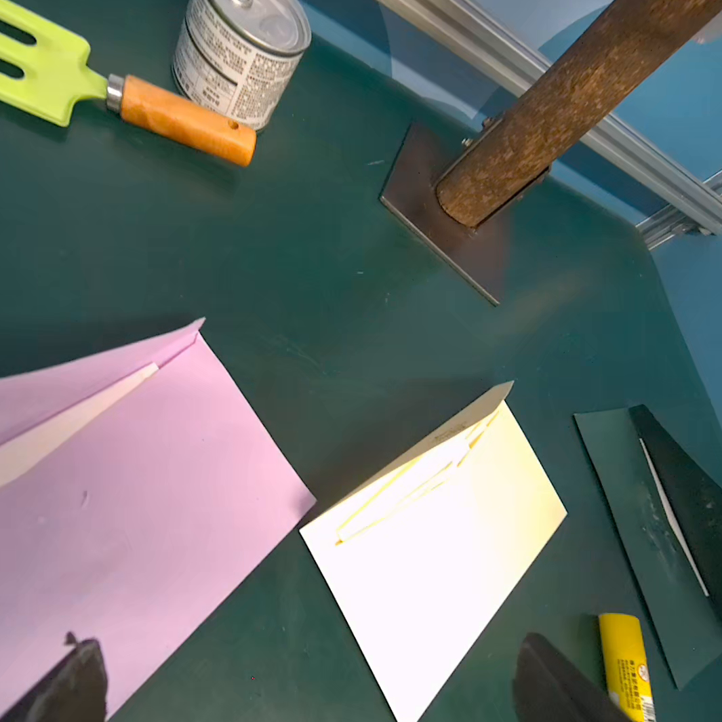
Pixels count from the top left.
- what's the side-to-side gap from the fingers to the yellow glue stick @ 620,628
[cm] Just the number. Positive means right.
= 21.8
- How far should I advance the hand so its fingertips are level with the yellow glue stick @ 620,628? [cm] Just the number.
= 15.1
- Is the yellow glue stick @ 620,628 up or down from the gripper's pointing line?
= down
